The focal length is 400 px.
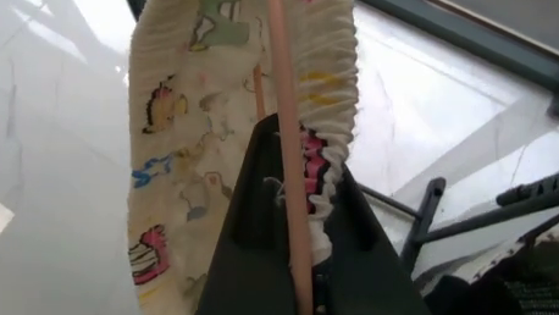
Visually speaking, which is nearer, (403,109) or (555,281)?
(555,281)

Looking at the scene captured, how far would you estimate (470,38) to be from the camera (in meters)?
1.346

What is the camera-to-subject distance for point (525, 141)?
129.4 cm

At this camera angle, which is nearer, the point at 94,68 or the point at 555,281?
the point at 555,281

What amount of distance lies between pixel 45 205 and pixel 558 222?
1.250 meters

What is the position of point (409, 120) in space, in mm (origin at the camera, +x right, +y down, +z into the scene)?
(412, -122, 1285)

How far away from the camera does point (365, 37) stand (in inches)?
53.56

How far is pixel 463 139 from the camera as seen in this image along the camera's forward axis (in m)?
1.278

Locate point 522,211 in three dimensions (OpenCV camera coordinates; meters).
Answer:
(0.412, 0.091, 0.697)

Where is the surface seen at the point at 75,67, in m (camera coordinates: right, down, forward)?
(-0.702, -0.308, 1.288)

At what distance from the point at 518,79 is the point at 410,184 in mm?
551

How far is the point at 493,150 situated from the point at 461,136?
0.105 meters

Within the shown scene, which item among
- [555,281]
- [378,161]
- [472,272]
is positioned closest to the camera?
[472,272]

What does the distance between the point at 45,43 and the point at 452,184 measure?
142.9 cm

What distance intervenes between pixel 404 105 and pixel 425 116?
0.073 m

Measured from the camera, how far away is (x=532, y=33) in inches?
51.45

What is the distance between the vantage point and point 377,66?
4.386ft

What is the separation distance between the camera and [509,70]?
1.366 meters

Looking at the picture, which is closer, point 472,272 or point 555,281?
point 472,272

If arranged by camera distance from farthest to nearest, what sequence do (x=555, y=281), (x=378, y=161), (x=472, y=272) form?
(x=378, y=161) → (x=555, y=281) → (x=472, y=272)

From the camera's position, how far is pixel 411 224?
1186 mm

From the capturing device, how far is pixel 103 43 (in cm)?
132.0

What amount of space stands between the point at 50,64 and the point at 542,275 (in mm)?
1581
